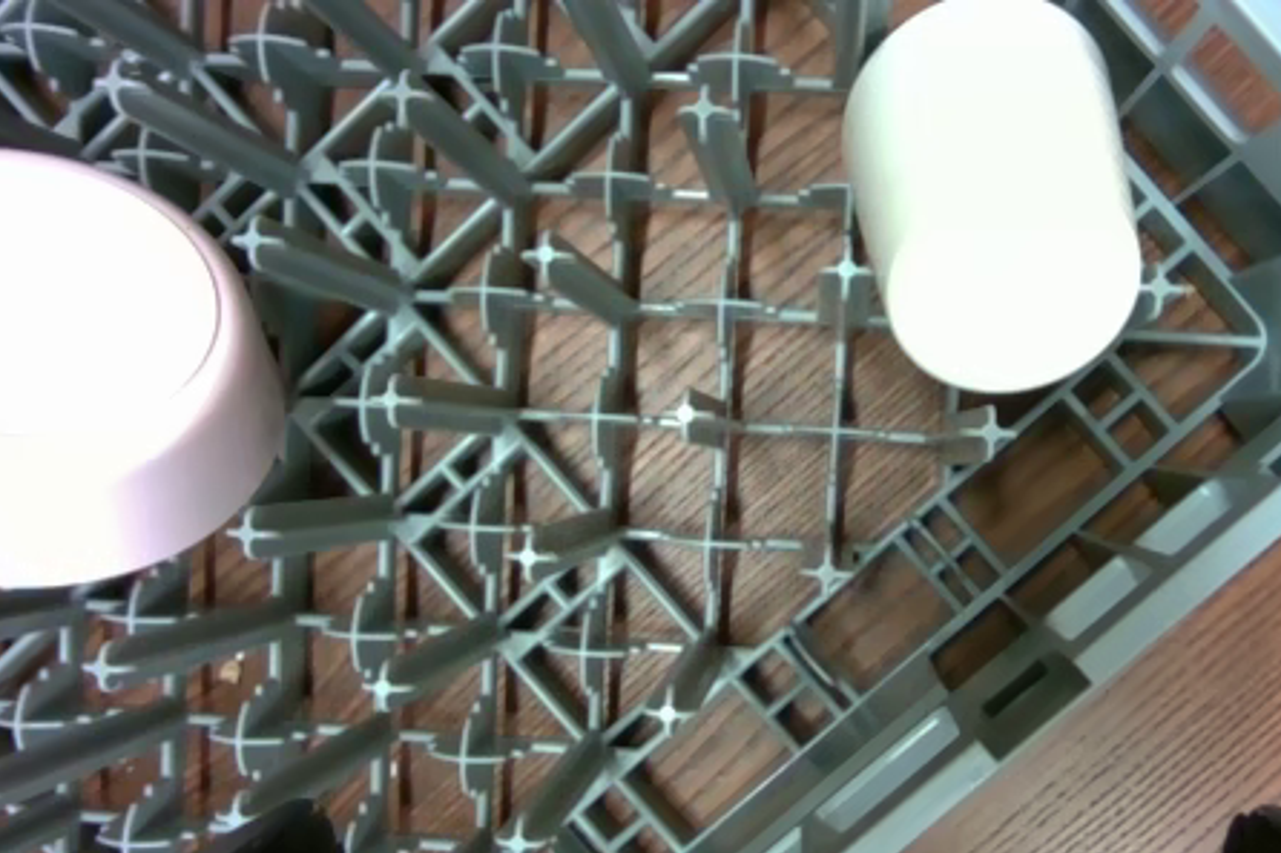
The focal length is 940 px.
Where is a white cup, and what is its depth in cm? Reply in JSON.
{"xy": [78, 400], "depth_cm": 22.8}
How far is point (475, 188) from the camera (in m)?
0.309
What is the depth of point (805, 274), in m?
0.319
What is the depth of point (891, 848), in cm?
22.4
